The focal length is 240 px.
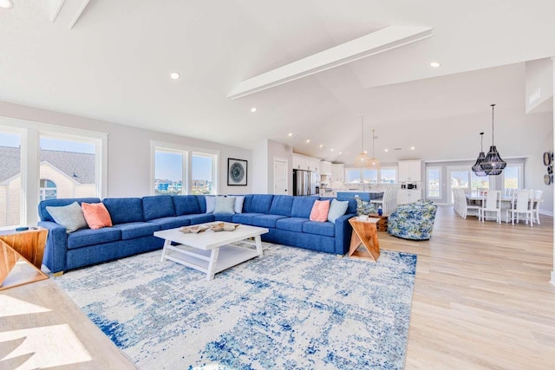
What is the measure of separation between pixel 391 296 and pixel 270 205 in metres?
3.19

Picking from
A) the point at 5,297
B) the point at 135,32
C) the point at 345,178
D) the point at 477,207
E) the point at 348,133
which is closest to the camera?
the point at 5,297

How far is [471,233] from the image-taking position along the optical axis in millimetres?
5297

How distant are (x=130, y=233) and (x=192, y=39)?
288cm

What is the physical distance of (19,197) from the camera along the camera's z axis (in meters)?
3.58

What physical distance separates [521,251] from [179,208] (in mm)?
6128

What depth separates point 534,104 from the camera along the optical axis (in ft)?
10.9

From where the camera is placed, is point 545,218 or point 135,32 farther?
point 545,218

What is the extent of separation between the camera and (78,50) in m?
2.88

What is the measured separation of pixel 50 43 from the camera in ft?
8.91

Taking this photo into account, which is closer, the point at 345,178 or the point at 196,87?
the point at 196,87

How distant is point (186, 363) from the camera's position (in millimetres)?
1497

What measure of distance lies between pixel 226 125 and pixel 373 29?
374 cm

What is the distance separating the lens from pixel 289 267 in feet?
10.5

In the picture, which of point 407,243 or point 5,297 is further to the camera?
point 407,243

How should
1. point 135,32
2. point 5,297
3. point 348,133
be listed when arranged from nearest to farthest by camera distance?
point 5,297 < point 135,32 < point 348,133

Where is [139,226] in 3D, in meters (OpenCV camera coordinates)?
(-2.13, 0.64, 3.65)

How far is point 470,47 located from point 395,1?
1094 millimetres

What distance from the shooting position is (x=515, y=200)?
6.71m

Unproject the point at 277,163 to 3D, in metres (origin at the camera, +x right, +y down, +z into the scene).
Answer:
(-0.01, -0.69, 7.51)

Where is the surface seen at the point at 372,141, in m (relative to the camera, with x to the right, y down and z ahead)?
(4.01, -1.83, 10.02)

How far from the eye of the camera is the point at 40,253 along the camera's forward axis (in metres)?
2.83

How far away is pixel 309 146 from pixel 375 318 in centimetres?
699
